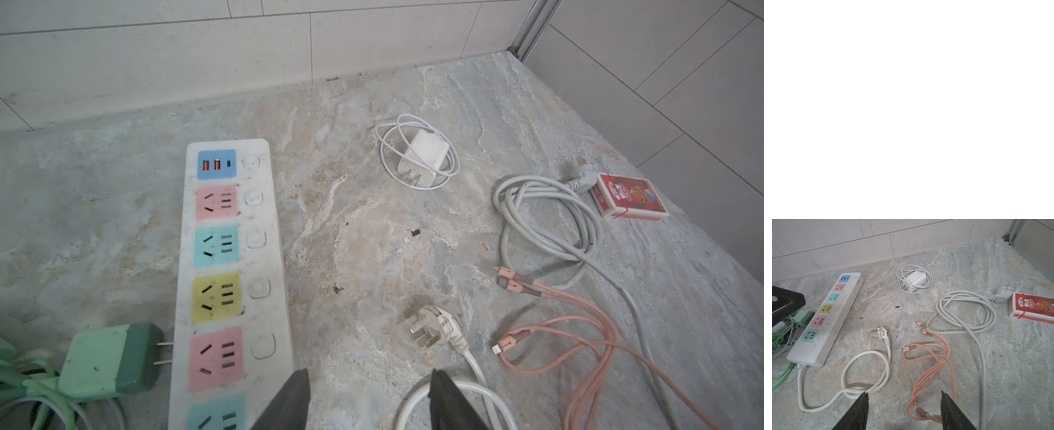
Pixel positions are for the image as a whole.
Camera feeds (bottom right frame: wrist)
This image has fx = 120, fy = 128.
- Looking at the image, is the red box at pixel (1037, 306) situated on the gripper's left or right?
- right
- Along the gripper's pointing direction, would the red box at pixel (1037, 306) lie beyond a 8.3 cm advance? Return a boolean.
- true
